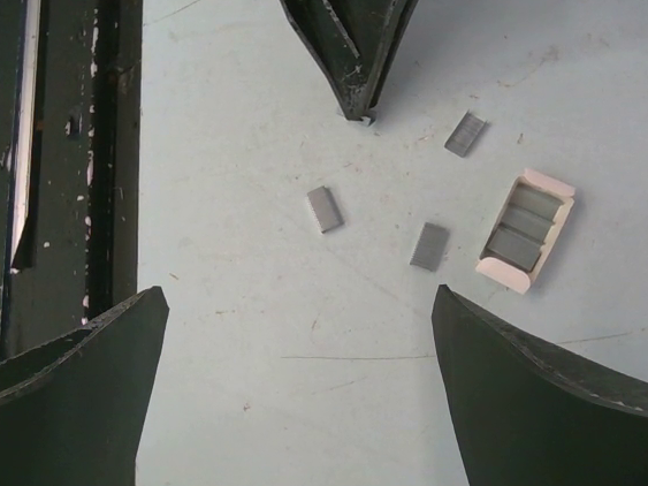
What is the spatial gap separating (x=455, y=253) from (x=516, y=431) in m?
0.204

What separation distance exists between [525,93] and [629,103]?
57 mm

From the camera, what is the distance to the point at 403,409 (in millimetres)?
280

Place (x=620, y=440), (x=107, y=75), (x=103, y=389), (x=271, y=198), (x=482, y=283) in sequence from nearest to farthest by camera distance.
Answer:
1. (x=620, y=440)
2. (x=103, y=389)
3. (x=482, y=283)
4. (x=271, y=198)
5. (x=107, y=75)

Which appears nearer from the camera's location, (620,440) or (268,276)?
(620,440)

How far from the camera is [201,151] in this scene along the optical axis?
12.77 inches

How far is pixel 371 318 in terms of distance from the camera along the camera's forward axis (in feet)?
0.955

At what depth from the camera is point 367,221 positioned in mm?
302

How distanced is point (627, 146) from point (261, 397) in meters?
0.256

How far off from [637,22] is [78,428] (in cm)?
35.4

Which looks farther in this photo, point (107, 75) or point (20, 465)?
point (107, 75)

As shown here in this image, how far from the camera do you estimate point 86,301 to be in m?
0.315

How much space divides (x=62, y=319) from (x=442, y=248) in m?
0.244

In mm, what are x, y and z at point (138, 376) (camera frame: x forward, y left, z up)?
(122, 46, -33)

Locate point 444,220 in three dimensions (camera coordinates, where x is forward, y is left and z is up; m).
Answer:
(0.296, -0.071, 0.013)

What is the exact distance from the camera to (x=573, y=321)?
27.6 cm

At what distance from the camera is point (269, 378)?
29.3cm

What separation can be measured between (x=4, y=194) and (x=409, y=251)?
0.278 meters

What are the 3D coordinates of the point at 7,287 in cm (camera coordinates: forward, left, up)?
(32.2, 21.3, -3.0)

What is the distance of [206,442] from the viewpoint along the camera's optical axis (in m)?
0.291

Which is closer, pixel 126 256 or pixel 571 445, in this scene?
pixel 571 445

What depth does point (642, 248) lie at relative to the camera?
27.8 cm

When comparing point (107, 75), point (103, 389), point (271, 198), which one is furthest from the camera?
point (107, 75)
